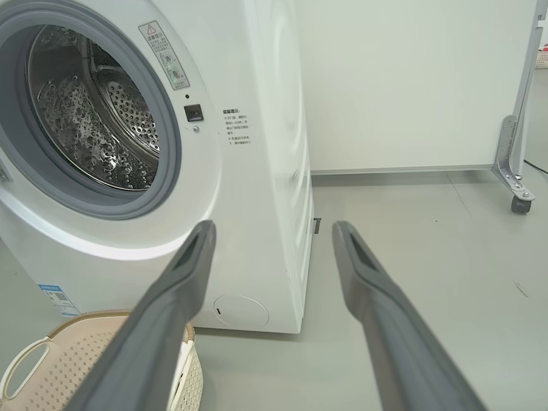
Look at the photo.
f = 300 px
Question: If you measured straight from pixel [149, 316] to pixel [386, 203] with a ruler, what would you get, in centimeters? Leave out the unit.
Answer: 105.3

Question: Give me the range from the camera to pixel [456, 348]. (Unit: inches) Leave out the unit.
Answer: 22.2

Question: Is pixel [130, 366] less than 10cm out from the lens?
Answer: Yes.

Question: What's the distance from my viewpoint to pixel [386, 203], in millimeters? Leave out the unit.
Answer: 1039

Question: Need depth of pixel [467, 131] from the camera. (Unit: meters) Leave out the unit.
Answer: 0.971

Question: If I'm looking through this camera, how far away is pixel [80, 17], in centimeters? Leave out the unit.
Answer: 36.2

